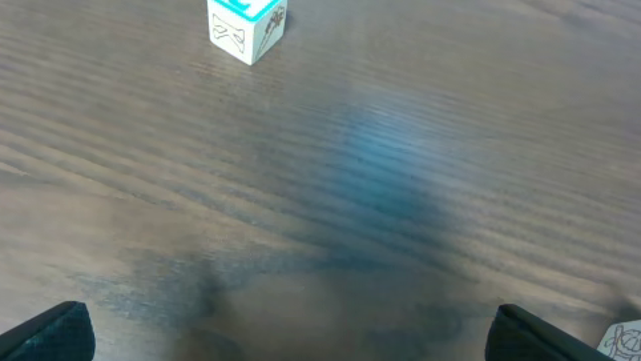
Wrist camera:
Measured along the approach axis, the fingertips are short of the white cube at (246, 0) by 5.9 in.
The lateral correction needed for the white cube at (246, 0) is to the left.
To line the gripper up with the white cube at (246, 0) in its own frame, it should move 0.7 in left and 2.2 in up.
